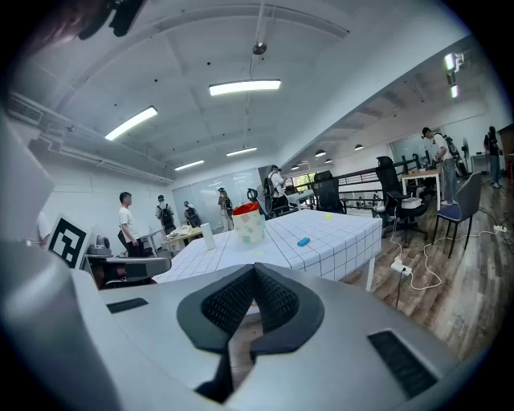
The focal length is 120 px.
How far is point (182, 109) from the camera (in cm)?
258.1
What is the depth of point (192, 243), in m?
1.001
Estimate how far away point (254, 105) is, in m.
3.236
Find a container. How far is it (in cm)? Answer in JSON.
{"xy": [247, 222], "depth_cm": 69.6}
